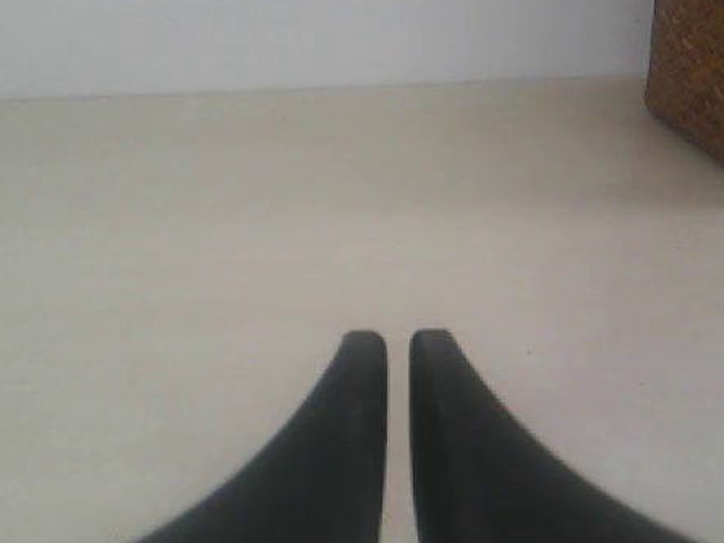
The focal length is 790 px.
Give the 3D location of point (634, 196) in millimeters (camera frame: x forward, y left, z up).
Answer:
(507, -176, 48)

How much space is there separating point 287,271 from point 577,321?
0.17 metres

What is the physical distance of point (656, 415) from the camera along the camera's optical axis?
14.18 inches

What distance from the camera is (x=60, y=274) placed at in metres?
0.48

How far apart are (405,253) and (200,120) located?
25.3 cm

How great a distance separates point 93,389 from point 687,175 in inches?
15.27

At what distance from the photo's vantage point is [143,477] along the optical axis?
35.5 cm

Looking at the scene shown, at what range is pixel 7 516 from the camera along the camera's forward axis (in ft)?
1.13

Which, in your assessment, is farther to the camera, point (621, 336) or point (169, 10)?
point (169, 10)

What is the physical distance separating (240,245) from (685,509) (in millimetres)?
286

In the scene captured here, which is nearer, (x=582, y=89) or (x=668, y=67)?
(x=668, y=67)

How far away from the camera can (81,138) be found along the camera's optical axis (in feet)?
2.05

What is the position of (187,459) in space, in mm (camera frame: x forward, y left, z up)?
(362, 76, -81)

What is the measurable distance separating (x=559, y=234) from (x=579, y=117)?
16.6 centimetres

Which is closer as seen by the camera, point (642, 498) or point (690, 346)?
point (642, 498)

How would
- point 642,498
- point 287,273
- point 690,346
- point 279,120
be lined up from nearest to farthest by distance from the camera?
point 642,498
point 690,346
point 287,273
point 279,120

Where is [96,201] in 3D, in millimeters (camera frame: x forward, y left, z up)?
(545, 178, 47)

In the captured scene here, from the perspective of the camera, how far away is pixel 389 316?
1.403ft

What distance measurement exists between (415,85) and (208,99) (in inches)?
6.92

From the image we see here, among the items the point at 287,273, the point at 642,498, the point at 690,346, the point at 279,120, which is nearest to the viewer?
the point at 642,498

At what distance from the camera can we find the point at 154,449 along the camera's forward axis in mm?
367

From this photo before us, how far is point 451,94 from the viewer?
2.136 ft

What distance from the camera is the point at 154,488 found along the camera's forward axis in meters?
0.35
